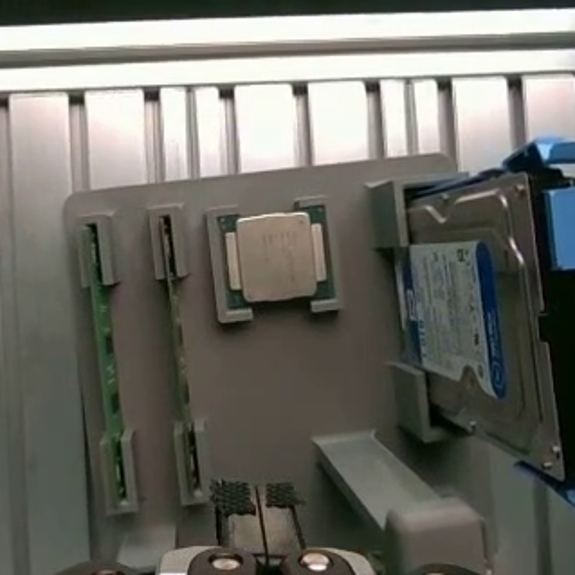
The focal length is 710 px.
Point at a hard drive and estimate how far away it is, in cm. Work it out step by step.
Pixel: (500, 265)
Edge pixels: (496, 174), (517, 458)
Span in the image = √((517 - 496)² + (458 - 174)²) = 285 px
Real span ≈ 10.2 cm
Distance = focal length × real span / span in the image = 710 × 10.2 / 285 = 25.4 cm
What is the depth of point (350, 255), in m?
0.37
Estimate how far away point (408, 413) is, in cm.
35.3
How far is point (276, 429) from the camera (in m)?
0.37
